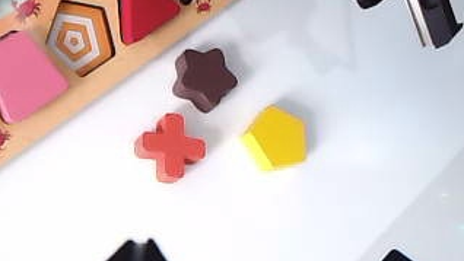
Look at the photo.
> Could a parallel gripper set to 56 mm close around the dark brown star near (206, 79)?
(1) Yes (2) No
(1) Yes
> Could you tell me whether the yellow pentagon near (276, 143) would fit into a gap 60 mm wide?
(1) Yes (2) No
(1) Yes
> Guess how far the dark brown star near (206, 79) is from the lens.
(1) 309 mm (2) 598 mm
(1) 309 mm
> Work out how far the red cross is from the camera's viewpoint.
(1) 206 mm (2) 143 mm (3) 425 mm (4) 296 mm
(4) 296 mm
